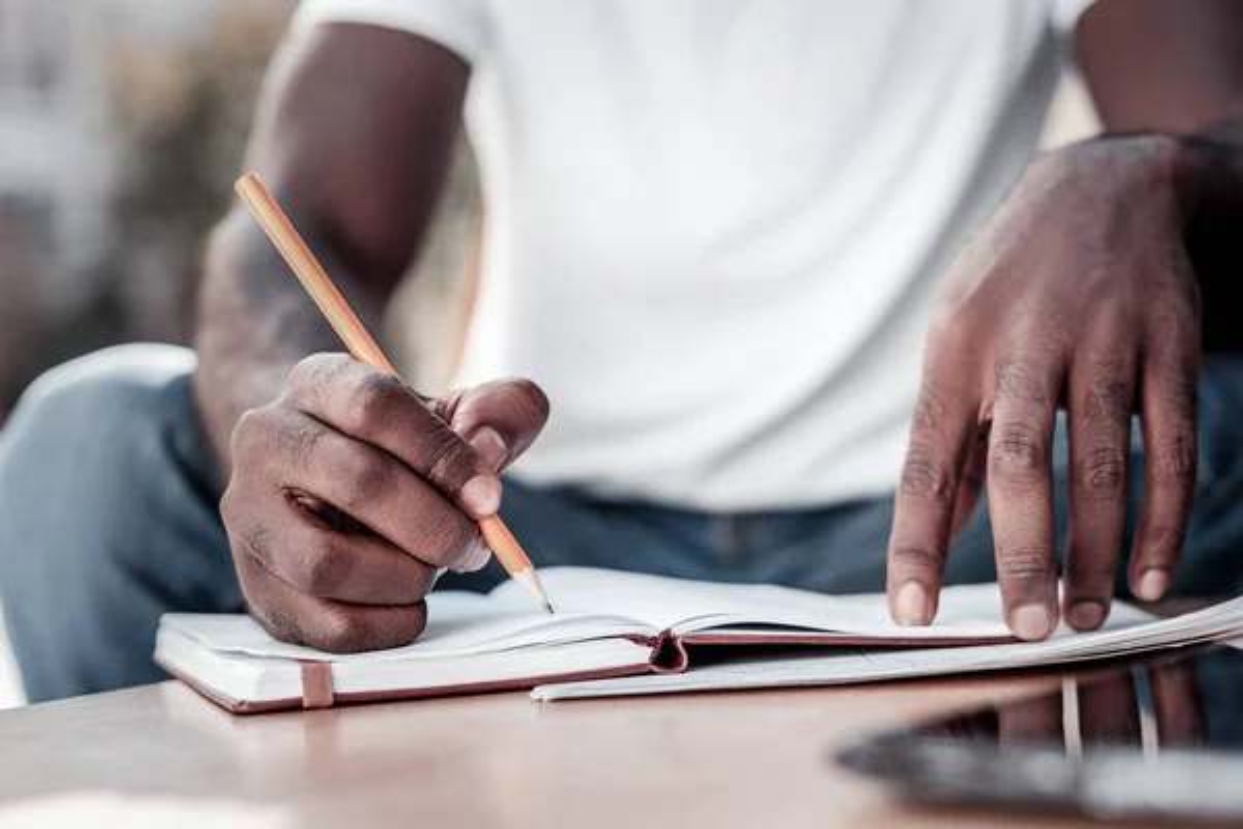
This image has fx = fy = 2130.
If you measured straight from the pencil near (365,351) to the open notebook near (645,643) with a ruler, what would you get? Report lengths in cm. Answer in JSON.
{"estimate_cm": 14.0}
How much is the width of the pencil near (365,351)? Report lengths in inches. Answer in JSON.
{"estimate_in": 0.3}
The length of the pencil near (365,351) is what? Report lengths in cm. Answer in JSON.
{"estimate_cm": 17.4}
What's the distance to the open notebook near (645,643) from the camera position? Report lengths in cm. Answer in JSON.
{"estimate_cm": 65.5}
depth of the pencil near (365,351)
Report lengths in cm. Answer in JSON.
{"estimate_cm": 70.7}
